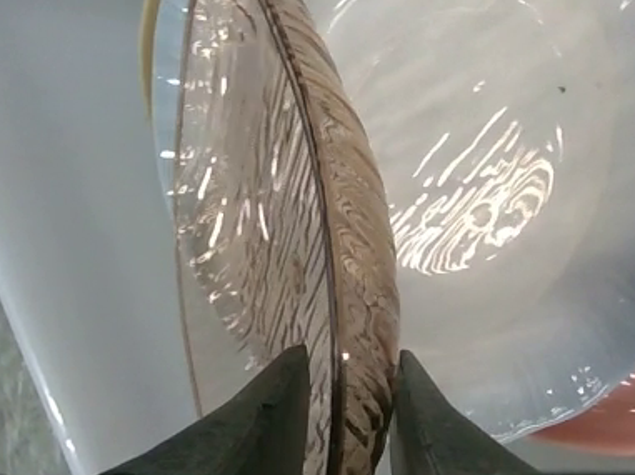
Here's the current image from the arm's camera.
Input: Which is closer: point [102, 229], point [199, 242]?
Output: point [199, 242]
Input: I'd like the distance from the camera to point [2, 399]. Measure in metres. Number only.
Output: 0.595
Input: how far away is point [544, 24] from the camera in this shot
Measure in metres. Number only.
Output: 0.171
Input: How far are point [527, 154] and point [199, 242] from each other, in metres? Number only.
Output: 0.094
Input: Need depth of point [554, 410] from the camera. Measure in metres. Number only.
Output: 0.151
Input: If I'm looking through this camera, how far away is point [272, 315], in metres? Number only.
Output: 0.158
